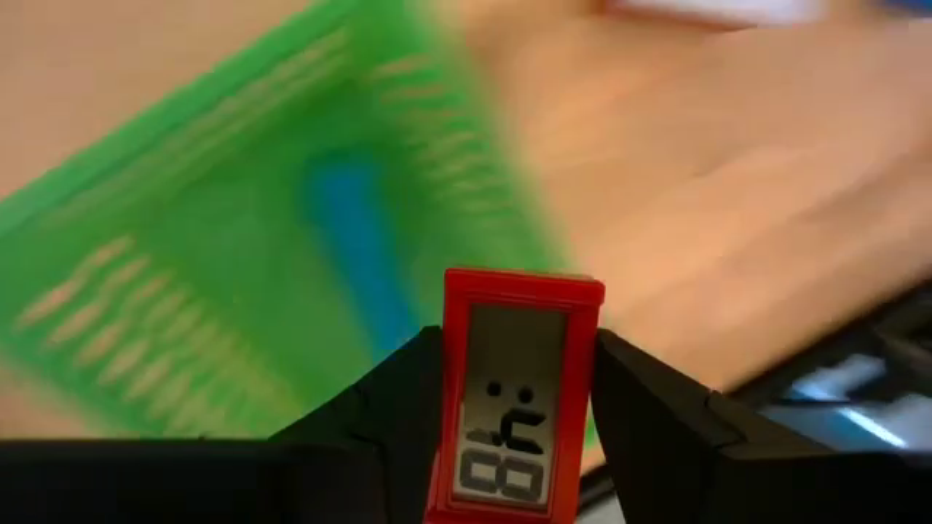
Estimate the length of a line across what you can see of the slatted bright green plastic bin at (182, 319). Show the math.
Actual span ≈ 17.5 cm
Edge pixels: (26, 373), (480, 108)
Apparent span = √((480 - 26)² + (373 - 108)²) = 526 px
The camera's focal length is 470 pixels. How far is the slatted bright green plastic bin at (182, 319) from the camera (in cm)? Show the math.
Distance from the camera = focal length × actual span / apparent span = 470 × 17.5 / 526 = 15.6 cm
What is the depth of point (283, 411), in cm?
18.8
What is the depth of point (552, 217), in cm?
19.6
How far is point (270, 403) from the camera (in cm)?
18.5
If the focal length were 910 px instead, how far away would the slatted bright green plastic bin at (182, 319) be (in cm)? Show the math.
Distance from the camera = focal length × actual span / apparent span = 910 × 17.5 / 526 = 30.3 cm
